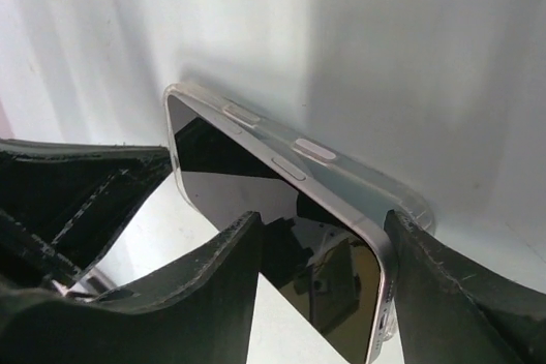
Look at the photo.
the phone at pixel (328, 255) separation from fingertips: 16 mm
